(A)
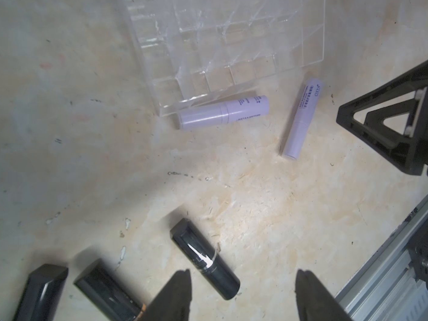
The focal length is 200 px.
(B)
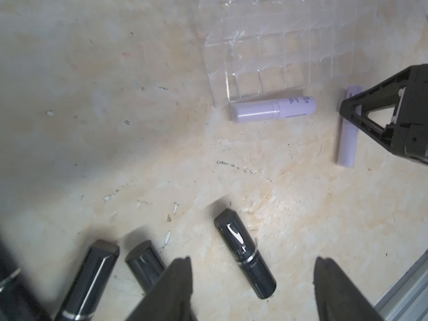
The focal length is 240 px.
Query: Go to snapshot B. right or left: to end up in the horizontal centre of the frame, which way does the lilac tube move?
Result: Left.
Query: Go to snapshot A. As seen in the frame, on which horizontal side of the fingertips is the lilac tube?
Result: Right.
